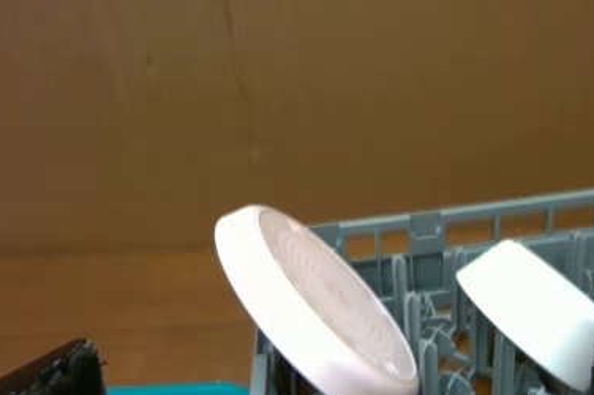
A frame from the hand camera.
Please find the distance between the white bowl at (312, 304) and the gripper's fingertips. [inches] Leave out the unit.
7.7

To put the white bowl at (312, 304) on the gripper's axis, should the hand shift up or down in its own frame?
down

